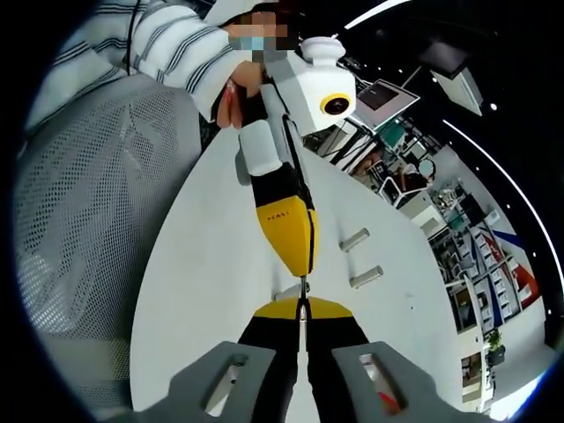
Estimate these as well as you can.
(1) What's the camera's distance to pixel x=443, y=211?
Solution: 337.2 centimeters
(2) Give me the range from the camera to pixel x=258, y=245.
Solution: 26.3 centimeters
(3) Looking at this photo, is pixel x=372, y=260 or pixel x=430, y=173 farther from where the picture was taken?
Solution: Pixel x=430, y=173
